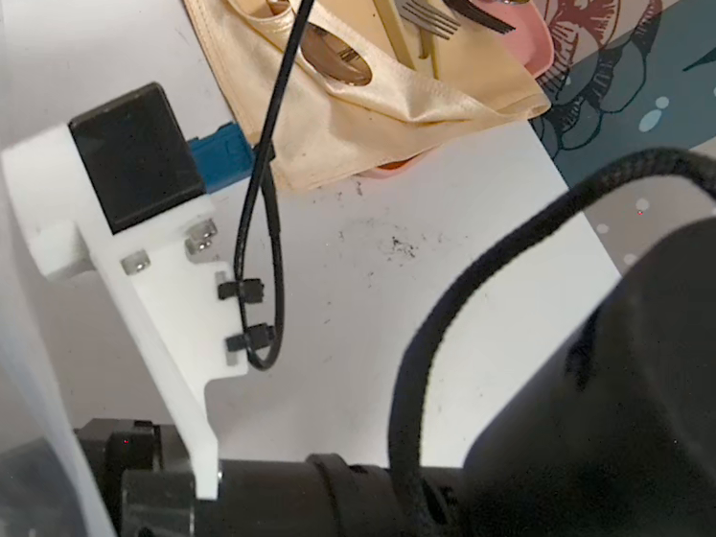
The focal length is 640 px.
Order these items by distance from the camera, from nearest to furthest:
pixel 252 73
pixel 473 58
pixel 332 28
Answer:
pixel 252 73
pixel 332 28
pixel 473 58

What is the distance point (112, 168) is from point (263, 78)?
20.4 cm

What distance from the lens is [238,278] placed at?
168 mm

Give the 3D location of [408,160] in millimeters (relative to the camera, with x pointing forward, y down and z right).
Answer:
(398, -57, 23)

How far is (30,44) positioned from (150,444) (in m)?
0.19

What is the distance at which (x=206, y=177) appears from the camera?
0.16 meters

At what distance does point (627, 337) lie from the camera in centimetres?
10.7

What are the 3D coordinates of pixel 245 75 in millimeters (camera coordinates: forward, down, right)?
(330, -92, -57)

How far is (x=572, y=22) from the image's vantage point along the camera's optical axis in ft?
1.81

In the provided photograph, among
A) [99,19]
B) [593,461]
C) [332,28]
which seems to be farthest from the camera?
[332,28]

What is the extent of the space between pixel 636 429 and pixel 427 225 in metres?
0.31

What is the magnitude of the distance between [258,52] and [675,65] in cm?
32.0

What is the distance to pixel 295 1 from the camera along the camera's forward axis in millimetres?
374

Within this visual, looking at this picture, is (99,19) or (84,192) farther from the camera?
(99,19)

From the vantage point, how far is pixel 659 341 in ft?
0.35

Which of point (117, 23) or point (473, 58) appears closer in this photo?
point (117, 23)

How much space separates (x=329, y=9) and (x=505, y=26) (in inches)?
5.92

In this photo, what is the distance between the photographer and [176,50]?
12.28 inches

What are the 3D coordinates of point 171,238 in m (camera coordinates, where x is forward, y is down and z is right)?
(0.153, -0.007, -0.045)

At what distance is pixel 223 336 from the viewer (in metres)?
0.16

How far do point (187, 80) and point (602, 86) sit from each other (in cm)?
35.2

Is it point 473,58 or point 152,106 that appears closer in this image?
point 152,106

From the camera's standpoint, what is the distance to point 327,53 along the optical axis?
0.36m
